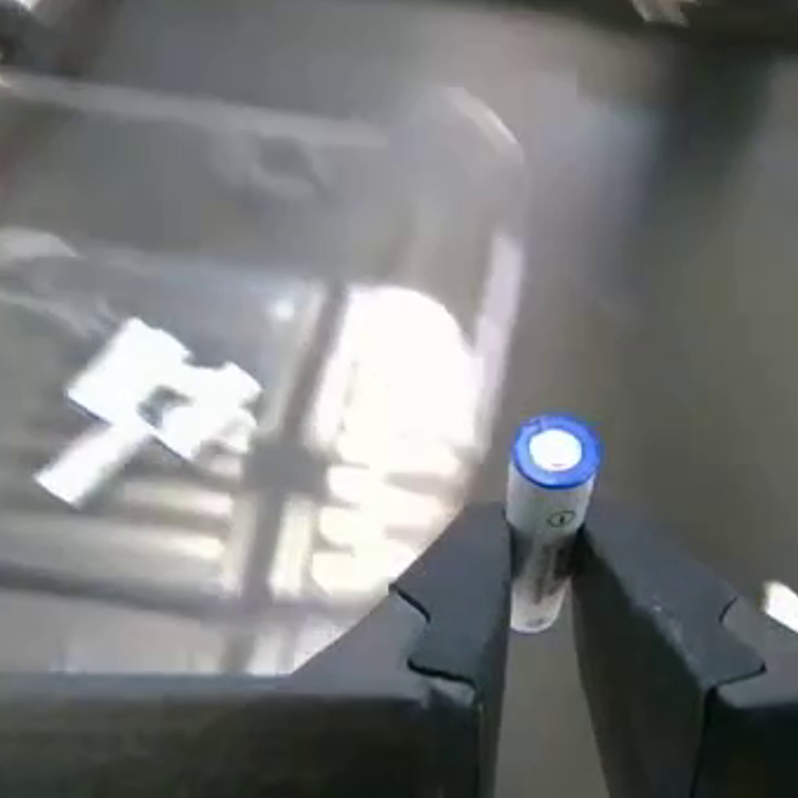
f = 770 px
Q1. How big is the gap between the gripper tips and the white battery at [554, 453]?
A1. It's 0.025 m.

